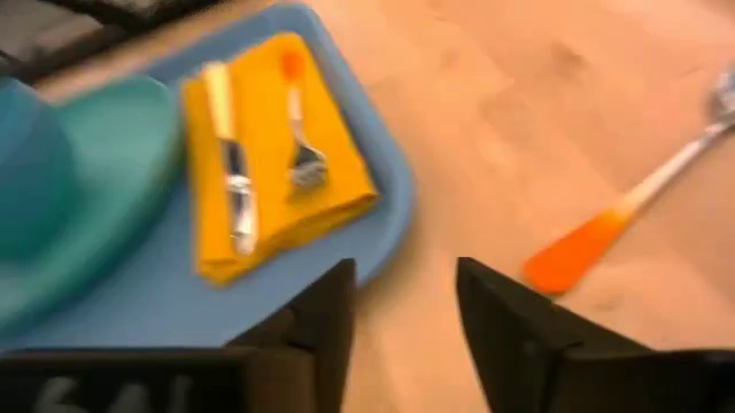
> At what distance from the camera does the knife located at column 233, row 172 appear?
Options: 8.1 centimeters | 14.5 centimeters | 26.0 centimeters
26.0 centimeters
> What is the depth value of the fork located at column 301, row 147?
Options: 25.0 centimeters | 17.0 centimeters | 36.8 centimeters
25.0 centimeters
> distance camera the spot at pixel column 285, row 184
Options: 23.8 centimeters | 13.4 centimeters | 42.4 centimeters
23.8 centimeters
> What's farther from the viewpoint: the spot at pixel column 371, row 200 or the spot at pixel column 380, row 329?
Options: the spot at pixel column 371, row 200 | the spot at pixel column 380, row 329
the spot at pixel column 371, row 200
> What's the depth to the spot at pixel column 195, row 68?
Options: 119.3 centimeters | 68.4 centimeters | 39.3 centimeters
39.3 centimeters
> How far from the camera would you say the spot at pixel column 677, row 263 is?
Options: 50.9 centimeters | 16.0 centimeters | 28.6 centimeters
16.0 centimeters
